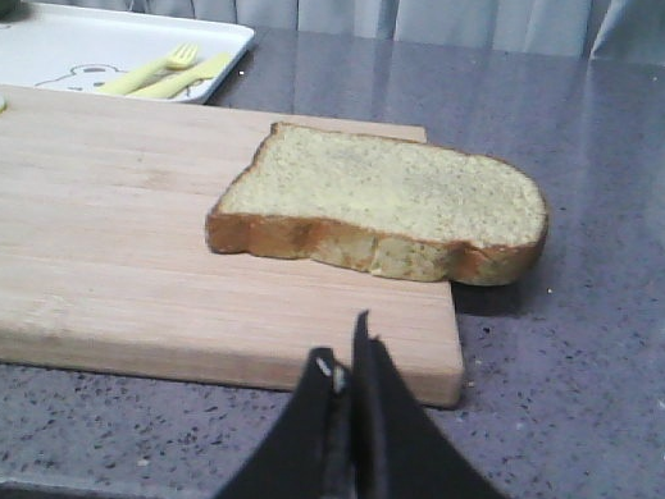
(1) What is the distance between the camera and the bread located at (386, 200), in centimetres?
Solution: Looks like 27.7 cm.
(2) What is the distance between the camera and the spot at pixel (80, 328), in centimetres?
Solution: Looks like 21.5 cm.
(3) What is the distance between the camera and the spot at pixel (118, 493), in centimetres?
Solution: Looks like 18.0 cm.
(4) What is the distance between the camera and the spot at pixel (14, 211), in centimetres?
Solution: Looks like 27.7 cm.
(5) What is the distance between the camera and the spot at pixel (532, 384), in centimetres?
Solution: Looks like 23.3 cm.
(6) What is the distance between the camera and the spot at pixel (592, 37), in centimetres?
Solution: Looks like 72.2 cm.
